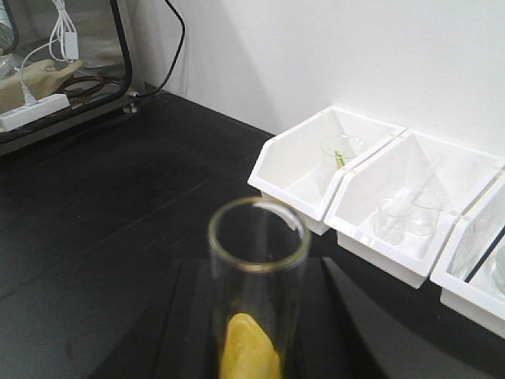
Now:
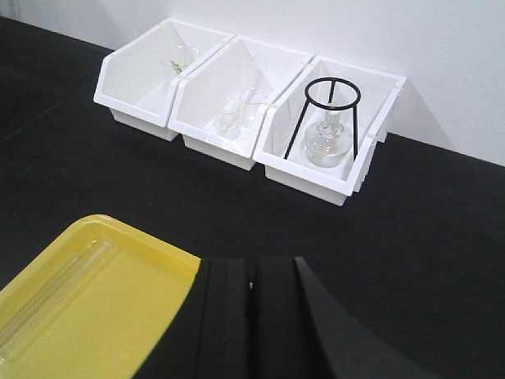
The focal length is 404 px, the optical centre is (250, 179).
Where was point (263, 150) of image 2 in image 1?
[446, 270]
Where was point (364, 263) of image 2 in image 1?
out of view
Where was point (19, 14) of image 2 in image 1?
[185, 92]
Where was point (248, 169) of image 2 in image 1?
[416, 286]
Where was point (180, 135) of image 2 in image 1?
[333, 231]
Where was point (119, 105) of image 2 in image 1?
[272, 189]
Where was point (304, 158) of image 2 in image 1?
[491, 284]
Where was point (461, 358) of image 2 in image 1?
out of view
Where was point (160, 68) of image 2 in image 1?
[315, 155]
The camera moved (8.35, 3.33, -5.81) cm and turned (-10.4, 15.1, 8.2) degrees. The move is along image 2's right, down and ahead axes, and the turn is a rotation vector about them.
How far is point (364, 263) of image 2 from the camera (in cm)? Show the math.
Same point in image 1: out of view, so can't triangulate
Depth by eye ≈ 54.4 cm
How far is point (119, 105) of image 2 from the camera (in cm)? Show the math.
Same point in image 1: (272, 189)
Lens distortion: small
Corrected for the turn = (272, 189) rotated by (10.4, -15.1, -8.2) degrees = (160, 119)
Disparity in x = 160 − 119 = 41 px
Pixels from centre = 160 − 250 = -90 px
Depth = (focal length × move right − pixels from centre × move ahead) / disparity = (404 × 8.35 − (-90) × (-5.81)) / 41 = (3373.4 − 522.9) / 41 = 2850.5 / 41 = 69.5 cm
